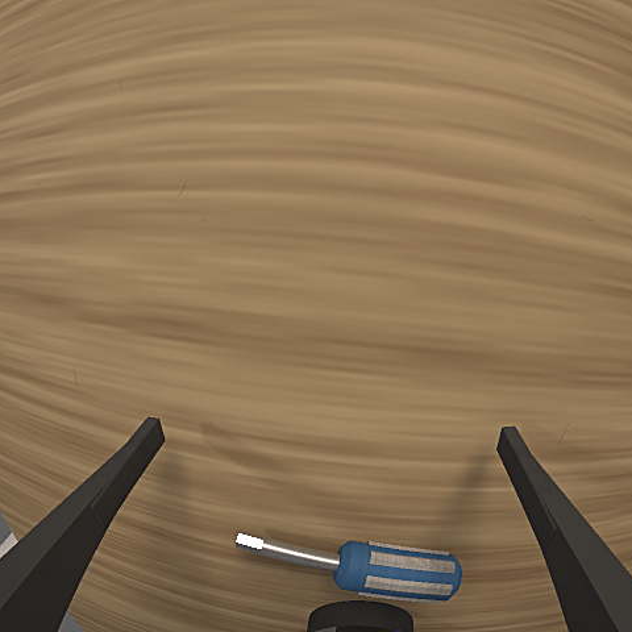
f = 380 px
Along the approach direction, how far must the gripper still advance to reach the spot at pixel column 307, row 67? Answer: Around 1.4 centimetres.
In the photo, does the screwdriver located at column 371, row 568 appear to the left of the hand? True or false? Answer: False.
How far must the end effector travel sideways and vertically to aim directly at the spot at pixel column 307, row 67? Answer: 0.4 centimetres left, then 10.4 centimetres up.
